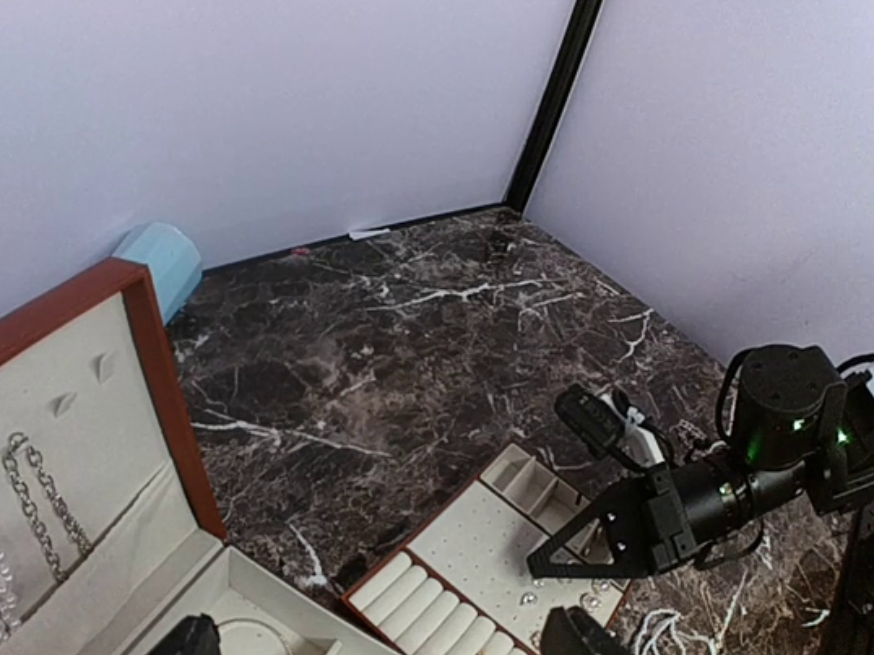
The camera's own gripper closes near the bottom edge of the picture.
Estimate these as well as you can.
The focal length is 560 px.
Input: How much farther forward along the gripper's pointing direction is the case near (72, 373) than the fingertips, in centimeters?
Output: The fingertips would come level with the case near (72, 373) after a forward move of 11.9 cm.
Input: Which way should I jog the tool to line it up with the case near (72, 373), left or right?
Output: To grasp the case near (72, 373), the jaws have to slide left.
